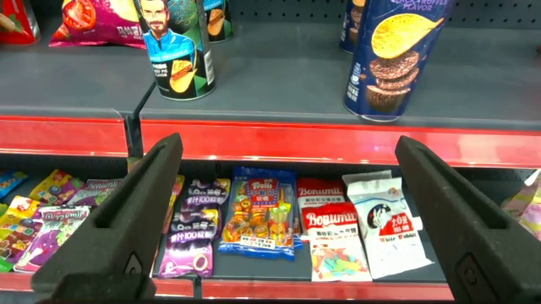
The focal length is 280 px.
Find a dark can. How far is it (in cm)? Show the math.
Location: (402, 24)
Endpoints: (357, 44), (425, 64)
Size in pixels = √((425 - 357)² + (64 - 44)²) = 71 px
Real size ≈ 6.1 cm
Distance = focal length · real size / size in pixels = 280 · 6.1 / 71 = 24.1 cm
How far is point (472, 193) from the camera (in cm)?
8.6
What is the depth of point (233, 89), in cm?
31.7
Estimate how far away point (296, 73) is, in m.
0.350
